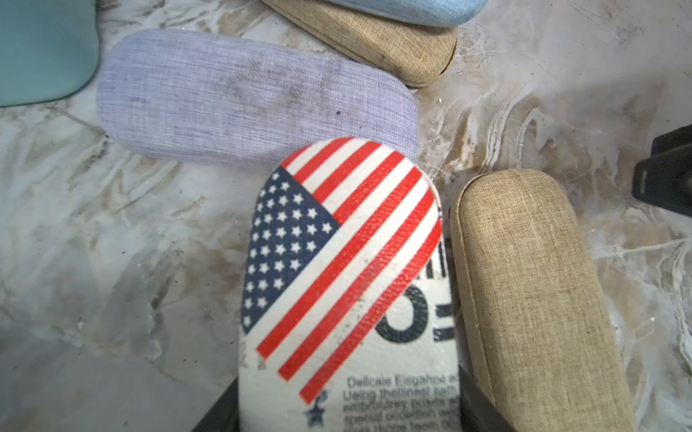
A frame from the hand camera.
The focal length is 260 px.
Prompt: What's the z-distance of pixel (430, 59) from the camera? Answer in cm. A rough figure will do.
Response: 15 cm

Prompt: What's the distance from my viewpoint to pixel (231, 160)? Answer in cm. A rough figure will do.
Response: 13 cm

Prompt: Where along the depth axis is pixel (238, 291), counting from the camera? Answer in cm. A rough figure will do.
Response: 13 cm

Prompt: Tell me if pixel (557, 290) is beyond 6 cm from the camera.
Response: yes

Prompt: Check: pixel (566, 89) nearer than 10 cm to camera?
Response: no

